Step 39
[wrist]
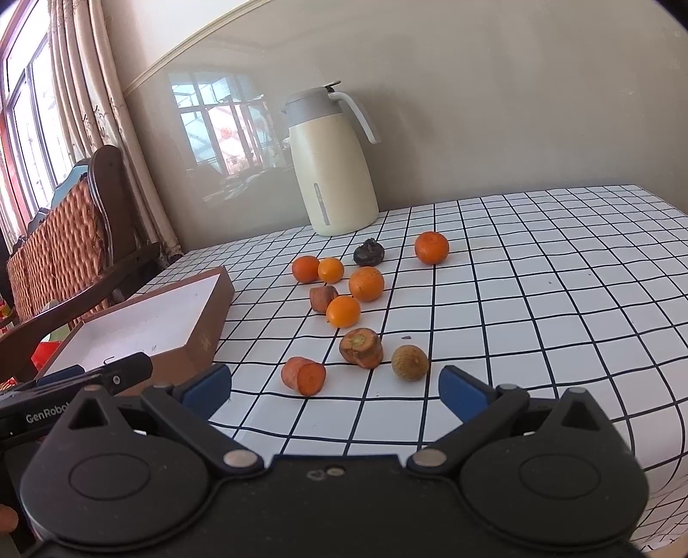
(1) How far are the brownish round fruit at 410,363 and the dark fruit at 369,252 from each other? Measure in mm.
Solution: It comes to 226 mm.
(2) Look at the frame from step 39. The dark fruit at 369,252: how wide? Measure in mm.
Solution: Approximately 42 mm.
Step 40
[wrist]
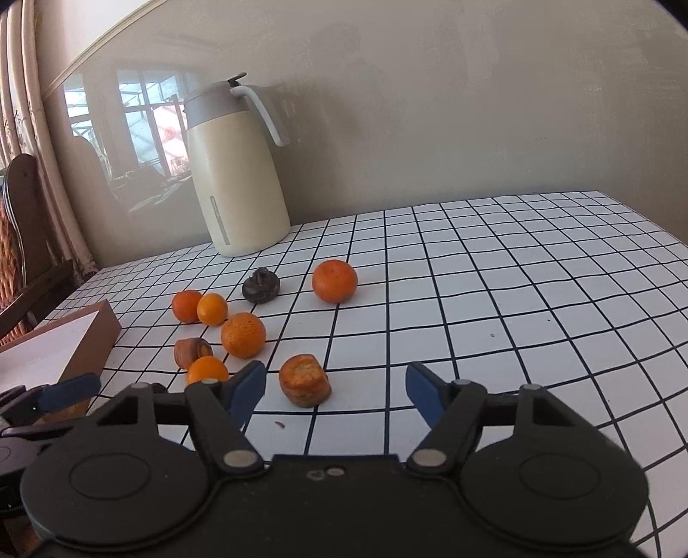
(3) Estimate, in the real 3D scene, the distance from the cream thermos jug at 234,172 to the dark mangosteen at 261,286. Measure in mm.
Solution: Somewhere around 202 mm.
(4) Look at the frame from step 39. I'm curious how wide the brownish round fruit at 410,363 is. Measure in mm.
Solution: 29 mm
